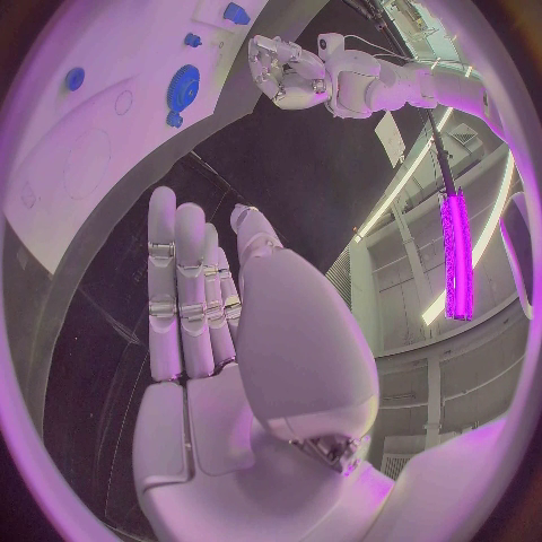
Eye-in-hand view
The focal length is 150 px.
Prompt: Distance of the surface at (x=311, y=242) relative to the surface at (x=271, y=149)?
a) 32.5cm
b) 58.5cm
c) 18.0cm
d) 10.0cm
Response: b

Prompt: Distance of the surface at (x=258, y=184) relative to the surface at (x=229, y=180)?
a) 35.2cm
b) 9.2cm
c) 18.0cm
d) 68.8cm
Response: c

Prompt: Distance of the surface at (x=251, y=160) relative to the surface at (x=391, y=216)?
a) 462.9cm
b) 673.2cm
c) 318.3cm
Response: c

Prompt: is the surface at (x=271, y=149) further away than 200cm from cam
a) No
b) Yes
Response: a

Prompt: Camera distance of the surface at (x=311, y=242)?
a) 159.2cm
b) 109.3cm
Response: b

